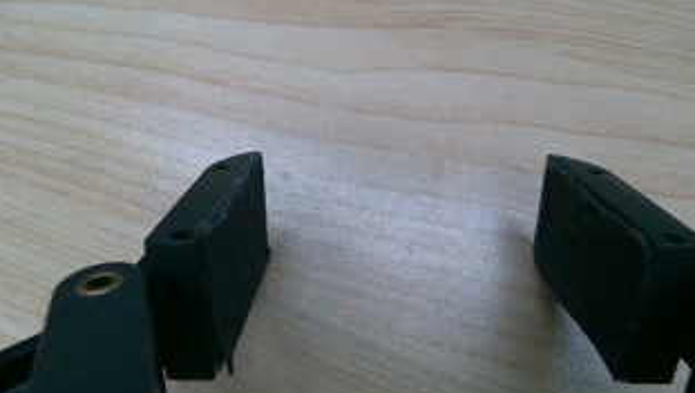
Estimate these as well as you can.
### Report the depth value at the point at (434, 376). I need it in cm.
Close to 10.0 cm.

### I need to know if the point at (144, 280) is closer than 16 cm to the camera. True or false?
True

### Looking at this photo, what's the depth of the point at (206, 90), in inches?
The camera is 5.2 in from the point at (206, 90).

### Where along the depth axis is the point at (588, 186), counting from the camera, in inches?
It's about 3.2 in away.

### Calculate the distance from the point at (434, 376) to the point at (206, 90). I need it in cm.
~9.2 cm

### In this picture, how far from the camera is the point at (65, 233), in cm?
The camera is 11.4 cm from the point at (65, 233).

